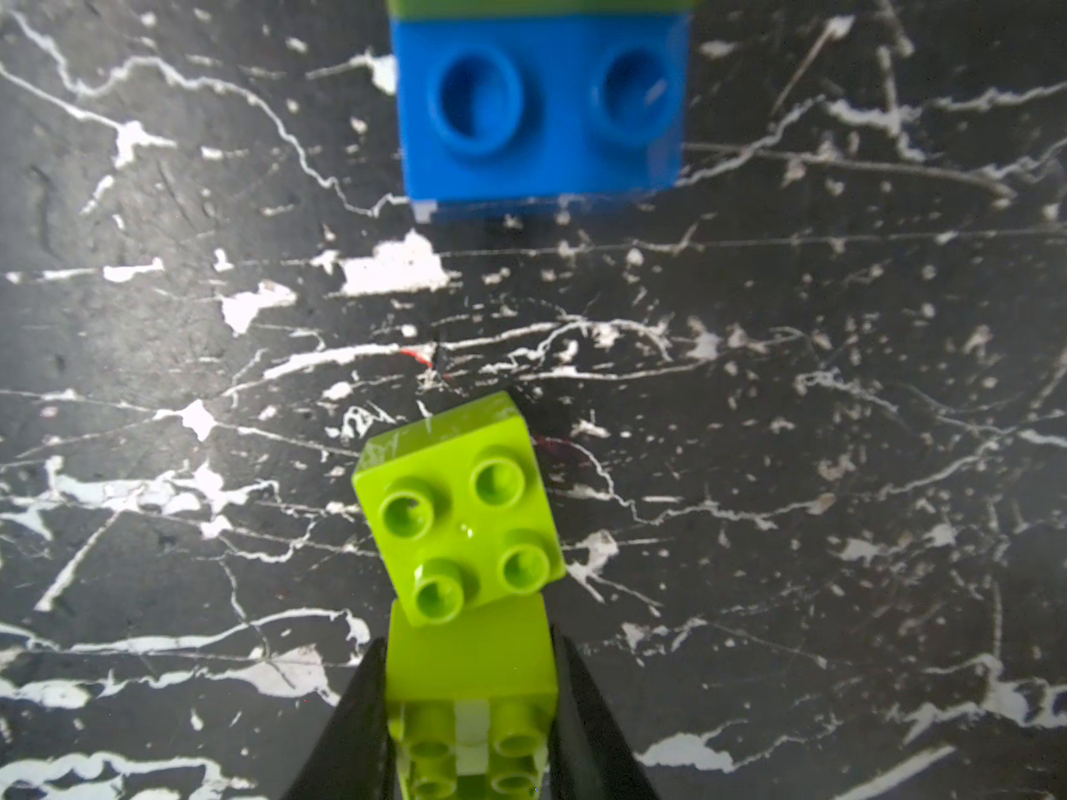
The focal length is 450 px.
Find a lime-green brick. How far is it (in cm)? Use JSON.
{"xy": [448, 485], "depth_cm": 7.6}
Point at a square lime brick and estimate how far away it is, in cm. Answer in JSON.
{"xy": [470, 690], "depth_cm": 7.5}
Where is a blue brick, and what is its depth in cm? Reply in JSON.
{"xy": [537, 104], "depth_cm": 4.7}
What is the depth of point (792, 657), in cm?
12.1
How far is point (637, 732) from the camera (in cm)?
12.3
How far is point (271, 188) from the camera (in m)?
0.08
